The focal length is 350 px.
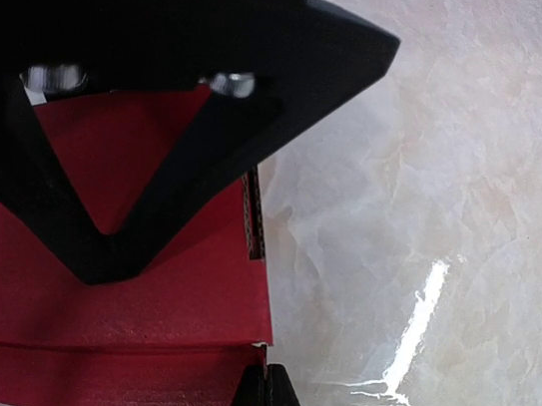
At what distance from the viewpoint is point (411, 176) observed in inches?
5.07

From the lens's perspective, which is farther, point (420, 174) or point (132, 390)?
point (420, 174)

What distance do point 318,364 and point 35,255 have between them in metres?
0.092

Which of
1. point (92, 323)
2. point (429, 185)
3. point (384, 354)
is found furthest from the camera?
point (429, 185)

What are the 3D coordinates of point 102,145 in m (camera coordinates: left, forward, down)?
(0.050, 0.095, -0.017)

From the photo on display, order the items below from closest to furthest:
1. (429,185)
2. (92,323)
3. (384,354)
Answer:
(92,323) → (384,354) → (429,185)

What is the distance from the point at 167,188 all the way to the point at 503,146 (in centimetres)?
15.0

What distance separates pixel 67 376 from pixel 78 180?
0.063 metres

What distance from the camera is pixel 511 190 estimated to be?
0.131 meters

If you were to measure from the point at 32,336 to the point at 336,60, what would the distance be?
3.86 inches

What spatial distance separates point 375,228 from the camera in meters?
0.120

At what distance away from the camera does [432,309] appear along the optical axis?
4.41 inches

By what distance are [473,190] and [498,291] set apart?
0.140 ft

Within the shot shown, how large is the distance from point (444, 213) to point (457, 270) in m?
0.022

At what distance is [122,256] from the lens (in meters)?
0.076

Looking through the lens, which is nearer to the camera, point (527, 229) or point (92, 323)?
point (92, 323)

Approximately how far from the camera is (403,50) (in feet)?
0.497

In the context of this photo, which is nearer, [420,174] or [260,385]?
[260,385]

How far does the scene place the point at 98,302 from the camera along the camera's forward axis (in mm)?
81

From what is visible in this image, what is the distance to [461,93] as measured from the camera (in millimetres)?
146

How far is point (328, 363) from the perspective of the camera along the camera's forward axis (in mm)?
104

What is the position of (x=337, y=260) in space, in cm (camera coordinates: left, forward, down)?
(-2.2, 11.6, 1.9)

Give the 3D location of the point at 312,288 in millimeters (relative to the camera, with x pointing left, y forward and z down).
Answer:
(-14, 112, 28)
